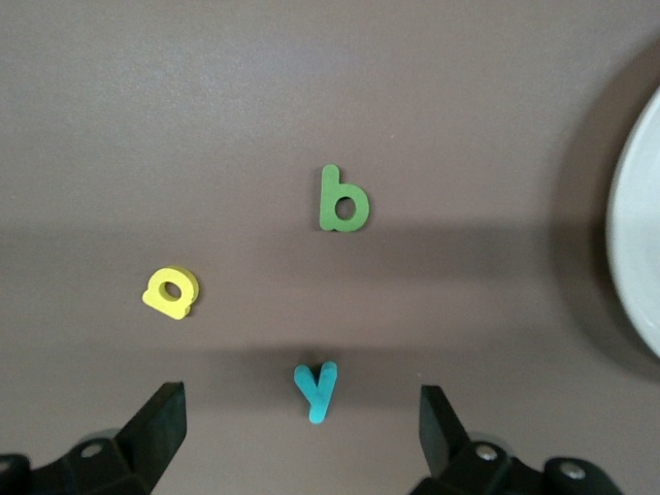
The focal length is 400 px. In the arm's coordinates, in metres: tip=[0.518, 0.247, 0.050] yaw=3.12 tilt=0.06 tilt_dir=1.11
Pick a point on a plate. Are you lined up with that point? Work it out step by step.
Plate: pixel (633, 208)
Spot straight below the gripper: (314, 340)
Offset right in the image ≈ 0.153 m
Offset up in the image ≈ 0.072 m
Image right, in the arm's axes = (cos(yaw), sin(yaw)) = (cos(3.12), sin(3.12)) = (-1.000, 0.022)
Image up, in the arm's axes = (-sin(yaw), cos(yaw)) = (-0.022, -1.000)
Move = offset right × image right + offset up × image up = 0.153 × (-1.000, 0.022) + 0.072 × (-0.022, -1.000) = (-0.155, -0.069) m
Target = tip + move = (0.518, 0.247) + (-0.155, -0.069) = (0.363, 0.178) m
Length of the move = √((-0.155)² + (-0.069)²) = 0.170 m
Lined up (within 0.02 m)? 0.170 ≥ 0.02, so no
